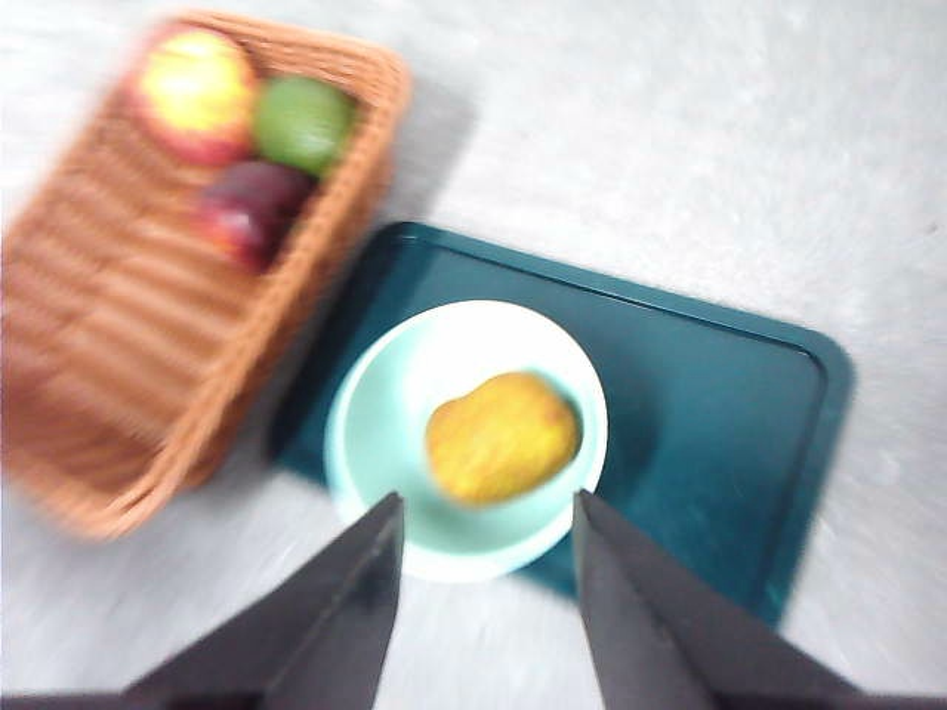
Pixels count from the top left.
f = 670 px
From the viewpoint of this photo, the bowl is 12.3 inches away.
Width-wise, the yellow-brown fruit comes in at 2.7 inches.
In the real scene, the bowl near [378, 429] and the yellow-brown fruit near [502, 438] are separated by 2.5 inches, point to point.
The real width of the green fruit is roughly 2.1 inches.
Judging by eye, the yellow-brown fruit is 11.3 inches from the camera.
